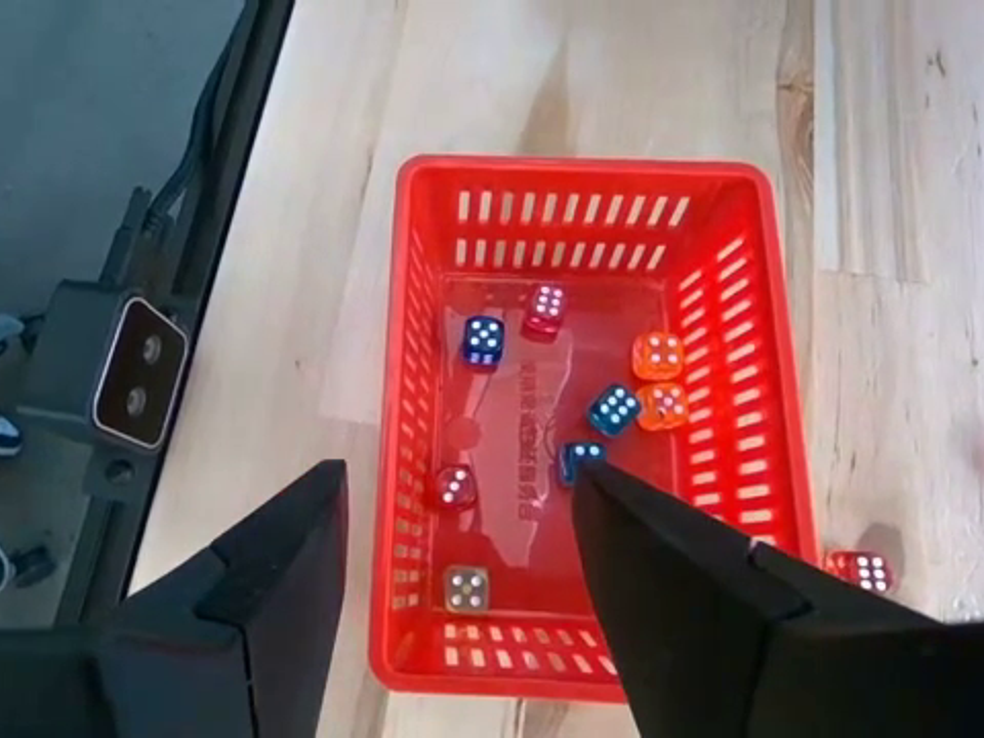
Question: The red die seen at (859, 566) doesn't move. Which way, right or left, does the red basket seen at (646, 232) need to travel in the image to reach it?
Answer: right

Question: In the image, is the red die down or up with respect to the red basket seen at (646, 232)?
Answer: down

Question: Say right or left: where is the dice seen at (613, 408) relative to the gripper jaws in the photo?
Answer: right

